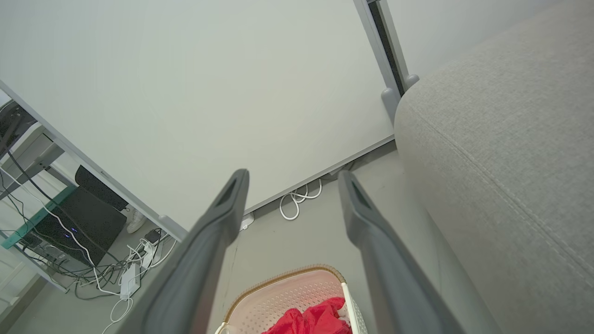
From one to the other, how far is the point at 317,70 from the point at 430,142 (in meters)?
0.423

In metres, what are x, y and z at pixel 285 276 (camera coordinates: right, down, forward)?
(-0.022, 0.243, 0.492)

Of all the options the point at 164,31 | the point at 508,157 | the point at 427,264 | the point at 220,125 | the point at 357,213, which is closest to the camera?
the point at 357,213

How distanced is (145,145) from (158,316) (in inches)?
33.08

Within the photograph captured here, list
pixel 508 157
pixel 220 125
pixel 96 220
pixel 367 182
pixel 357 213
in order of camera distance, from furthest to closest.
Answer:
pixel 96 220 → pixel 367 182 → pixel 220 125 → pixel 508 157 → pixel 357 213

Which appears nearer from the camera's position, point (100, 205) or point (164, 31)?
point (164, 31)

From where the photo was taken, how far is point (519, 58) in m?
0.288

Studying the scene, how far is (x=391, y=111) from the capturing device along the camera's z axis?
72.9 centimetres

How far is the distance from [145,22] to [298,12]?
39.0 cm

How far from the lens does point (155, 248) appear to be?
122.3 cm

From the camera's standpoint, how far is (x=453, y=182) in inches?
10.90

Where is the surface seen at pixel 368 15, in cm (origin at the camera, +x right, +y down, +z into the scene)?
(19.2, -39.4, 58.4)

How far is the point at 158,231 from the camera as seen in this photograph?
4.312 feet

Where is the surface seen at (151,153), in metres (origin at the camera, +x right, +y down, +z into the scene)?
(-0.484, -0.040, 0.760)

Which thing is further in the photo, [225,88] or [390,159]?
[390,159]

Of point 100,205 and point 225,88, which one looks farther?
point 100,205

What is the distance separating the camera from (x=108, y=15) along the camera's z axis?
0.544m

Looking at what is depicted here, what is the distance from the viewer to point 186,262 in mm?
62

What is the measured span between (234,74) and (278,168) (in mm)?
343

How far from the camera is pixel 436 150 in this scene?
313mm

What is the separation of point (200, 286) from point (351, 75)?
69.8 cm

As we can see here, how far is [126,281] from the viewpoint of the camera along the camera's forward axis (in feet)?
3.695

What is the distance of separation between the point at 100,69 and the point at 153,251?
960 millimetres
